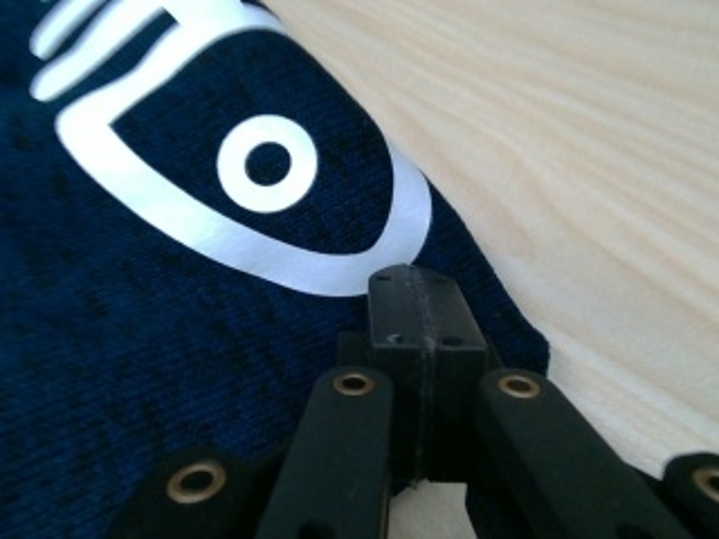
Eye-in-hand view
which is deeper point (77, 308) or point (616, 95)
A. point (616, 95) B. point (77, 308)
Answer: A.
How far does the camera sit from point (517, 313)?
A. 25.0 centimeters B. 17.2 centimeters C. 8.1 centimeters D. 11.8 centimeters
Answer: D.
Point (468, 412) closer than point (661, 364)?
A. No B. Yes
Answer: B.
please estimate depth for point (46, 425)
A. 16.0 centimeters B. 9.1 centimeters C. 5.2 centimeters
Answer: B.
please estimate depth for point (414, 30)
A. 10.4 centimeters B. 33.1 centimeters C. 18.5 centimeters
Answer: C.
